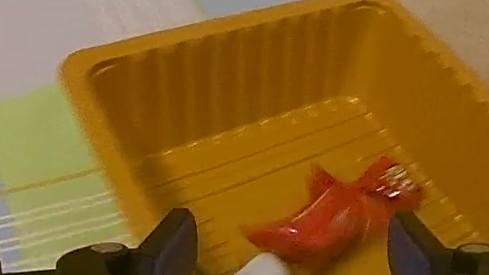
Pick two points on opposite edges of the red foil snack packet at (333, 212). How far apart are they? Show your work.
True size ≈ 4.2 cm
Endpoints: (309, 179), (357, 244)
Size in pixels = √((357 − 309)² + (244 − 179)²) = 81 px
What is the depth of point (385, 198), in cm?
32.2
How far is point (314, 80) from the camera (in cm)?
37.2
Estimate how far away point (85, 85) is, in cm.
26.8
